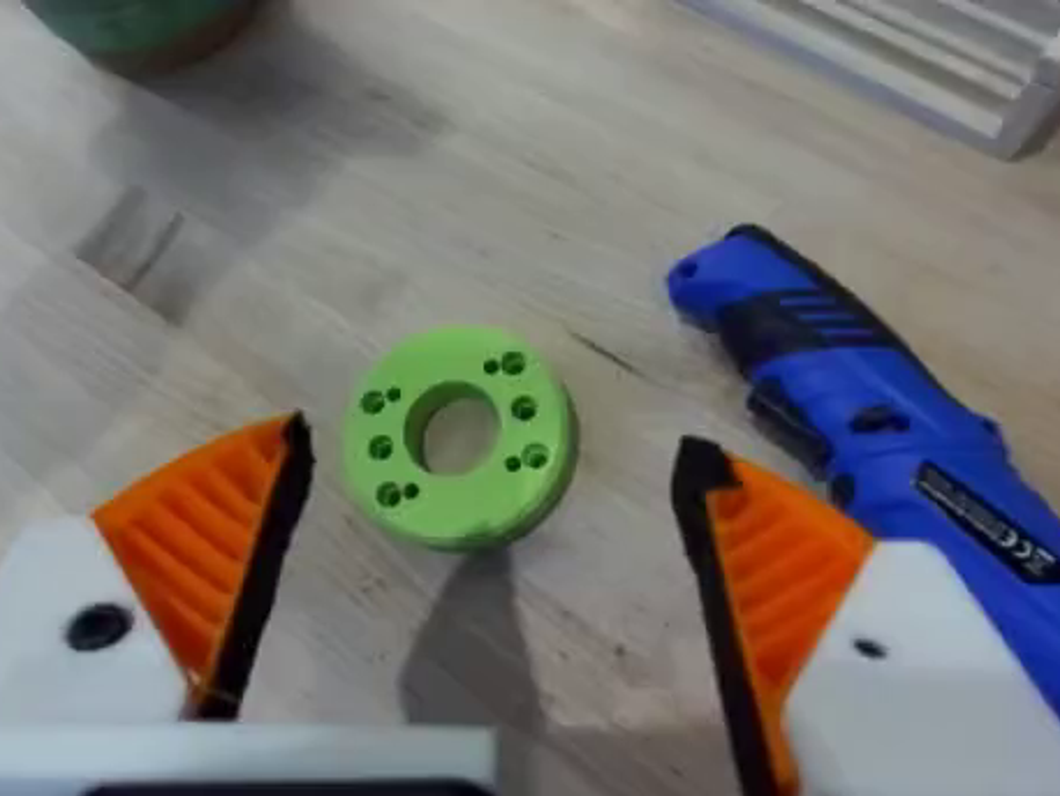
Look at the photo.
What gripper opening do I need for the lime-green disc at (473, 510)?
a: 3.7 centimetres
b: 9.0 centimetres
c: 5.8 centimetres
b

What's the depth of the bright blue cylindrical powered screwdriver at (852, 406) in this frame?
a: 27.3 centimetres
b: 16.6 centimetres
a

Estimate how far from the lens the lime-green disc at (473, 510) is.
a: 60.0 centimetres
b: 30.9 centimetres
b

